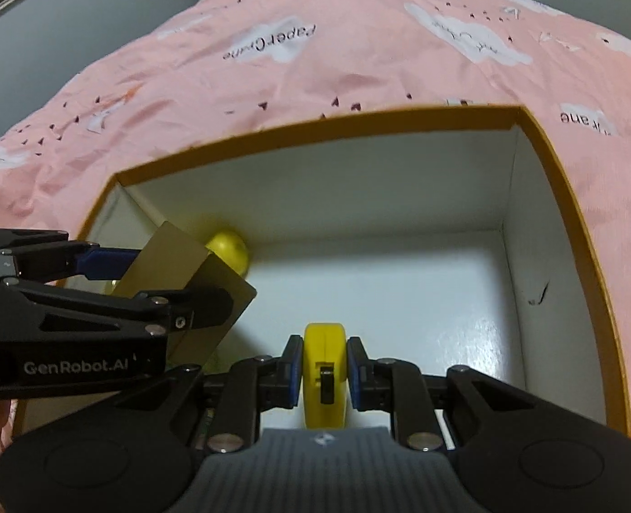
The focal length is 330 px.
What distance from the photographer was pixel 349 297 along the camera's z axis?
0.804 feet

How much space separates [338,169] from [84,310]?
0.549 feet

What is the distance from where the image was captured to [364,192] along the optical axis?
227 millimetres

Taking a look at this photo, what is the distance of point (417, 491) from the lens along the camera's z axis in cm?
4.2

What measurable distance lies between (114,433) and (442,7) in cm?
77.8

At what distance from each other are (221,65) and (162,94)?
118mm

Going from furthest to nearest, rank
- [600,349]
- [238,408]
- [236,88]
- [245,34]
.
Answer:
1. [245,34]
2. [236,88]
3. [600,349]
4. [238,408]

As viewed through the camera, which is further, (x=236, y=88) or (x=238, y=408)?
(x=236, y=88)

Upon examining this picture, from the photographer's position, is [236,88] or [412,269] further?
[236,88]

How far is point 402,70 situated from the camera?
0.389 meters

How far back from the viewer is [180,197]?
0.813 ft

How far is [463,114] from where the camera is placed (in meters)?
0.164

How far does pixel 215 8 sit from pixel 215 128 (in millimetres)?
648

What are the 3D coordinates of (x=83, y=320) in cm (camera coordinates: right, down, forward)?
(-7.1, 1.9, 8.5)

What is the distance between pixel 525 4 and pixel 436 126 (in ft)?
3.148

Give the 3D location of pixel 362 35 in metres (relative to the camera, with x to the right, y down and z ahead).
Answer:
(0.065, -0.319, 0.411)

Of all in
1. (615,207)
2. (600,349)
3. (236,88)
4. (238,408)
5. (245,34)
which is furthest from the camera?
(245,34)

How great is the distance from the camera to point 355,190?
8.92 inches

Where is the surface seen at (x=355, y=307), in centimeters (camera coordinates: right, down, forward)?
(2.8, 3.6, 24.0)

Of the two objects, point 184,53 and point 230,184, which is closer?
point 230,184

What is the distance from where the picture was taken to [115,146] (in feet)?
1.205

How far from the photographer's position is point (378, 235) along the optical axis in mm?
263

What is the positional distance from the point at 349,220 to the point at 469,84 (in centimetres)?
30.1
